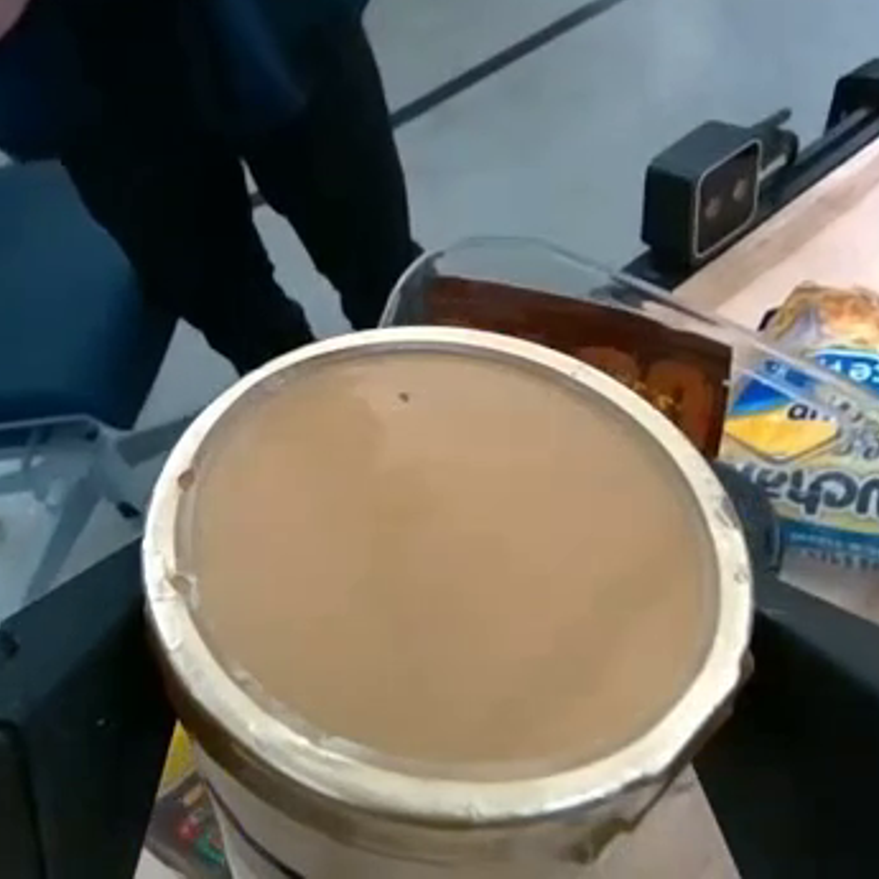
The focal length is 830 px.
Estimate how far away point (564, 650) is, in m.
0.074
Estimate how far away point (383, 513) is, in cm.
8.5
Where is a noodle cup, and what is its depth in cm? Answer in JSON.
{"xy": [447, 582], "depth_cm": 8.0}
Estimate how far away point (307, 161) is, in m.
0.909
